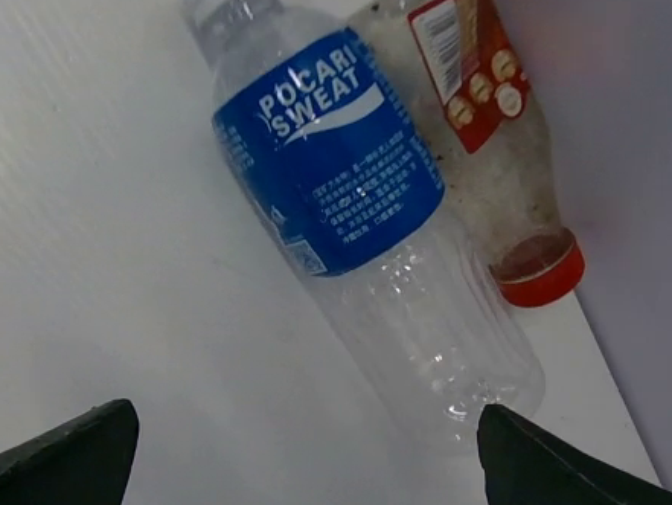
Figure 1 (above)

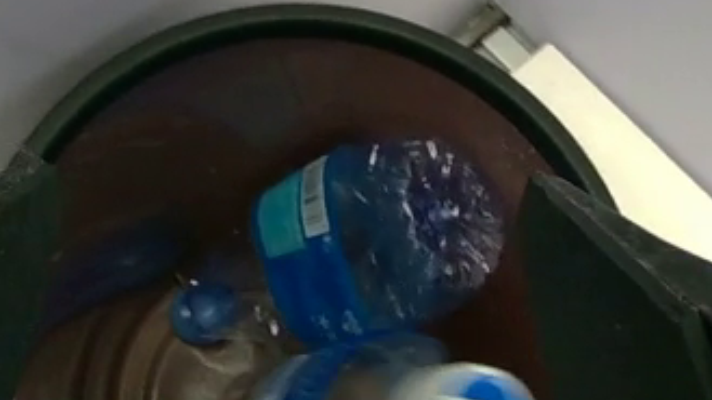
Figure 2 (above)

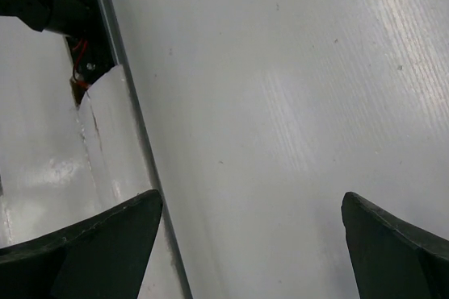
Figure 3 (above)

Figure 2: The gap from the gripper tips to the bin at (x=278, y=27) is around 4.5 inches.
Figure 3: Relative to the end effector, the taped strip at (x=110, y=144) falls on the left.
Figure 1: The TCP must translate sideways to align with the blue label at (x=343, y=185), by 0.4 inches to the right.
